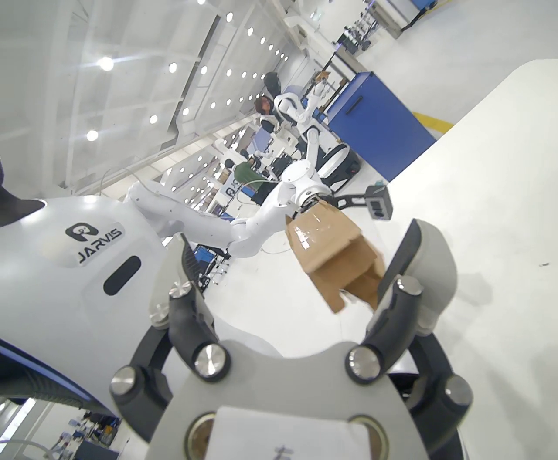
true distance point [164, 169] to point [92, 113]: 203 cm
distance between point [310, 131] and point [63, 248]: 274 cm
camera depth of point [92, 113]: 361 cm
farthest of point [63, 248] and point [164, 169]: Point [164, 169]
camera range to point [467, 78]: 184 cm
